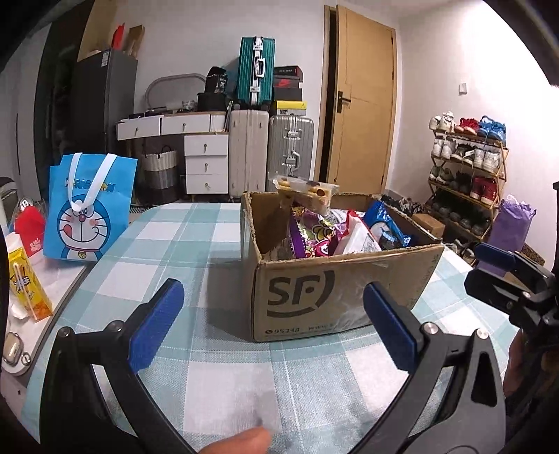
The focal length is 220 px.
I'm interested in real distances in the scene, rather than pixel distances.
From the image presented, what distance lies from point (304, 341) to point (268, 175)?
1588 millimetres

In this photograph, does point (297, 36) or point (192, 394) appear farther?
point (297, 36)

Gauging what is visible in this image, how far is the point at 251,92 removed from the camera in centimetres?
144.6

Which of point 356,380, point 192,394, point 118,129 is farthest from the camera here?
point 118,129

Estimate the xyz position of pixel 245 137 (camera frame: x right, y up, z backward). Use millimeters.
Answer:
(-208, 614, -1542)

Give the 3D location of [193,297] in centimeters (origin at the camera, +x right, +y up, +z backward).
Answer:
(-9.8, -9.6, -23.8)

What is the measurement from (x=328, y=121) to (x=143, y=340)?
225.1 centimetres

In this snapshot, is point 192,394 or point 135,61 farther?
point 135,61

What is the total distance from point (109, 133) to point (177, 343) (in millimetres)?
1920

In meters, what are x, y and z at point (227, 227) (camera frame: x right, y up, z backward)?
(-0.088, -0.016, -0.416)

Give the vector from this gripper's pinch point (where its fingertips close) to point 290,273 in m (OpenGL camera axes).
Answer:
(0.013, -0.004, -0.018)

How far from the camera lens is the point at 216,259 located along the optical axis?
0.315 m

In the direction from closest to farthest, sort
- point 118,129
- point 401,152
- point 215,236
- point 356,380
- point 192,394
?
point 192,394, point 356,380, point 215,236, point 118,129, point 401,152

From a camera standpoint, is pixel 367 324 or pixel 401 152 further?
pixel 401 152

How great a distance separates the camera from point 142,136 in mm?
1363

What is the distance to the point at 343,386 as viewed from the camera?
14.1 cm

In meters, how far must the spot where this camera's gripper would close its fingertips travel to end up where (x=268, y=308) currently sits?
0.049

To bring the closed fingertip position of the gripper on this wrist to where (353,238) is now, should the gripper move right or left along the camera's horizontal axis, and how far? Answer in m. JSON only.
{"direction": "right", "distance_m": 0.071}

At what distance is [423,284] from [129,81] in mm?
2415

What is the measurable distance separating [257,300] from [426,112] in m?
2.466

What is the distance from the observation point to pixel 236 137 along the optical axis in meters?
1.535

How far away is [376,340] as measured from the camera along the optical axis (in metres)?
0.187

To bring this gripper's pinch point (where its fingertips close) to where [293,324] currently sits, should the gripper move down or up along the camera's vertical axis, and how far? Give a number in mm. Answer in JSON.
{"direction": "down", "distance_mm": 61}

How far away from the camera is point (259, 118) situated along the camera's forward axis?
4.889ft

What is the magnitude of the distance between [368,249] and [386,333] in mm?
112

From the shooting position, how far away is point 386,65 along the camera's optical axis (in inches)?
68.81

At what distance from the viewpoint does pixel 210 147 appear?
60.81 inches
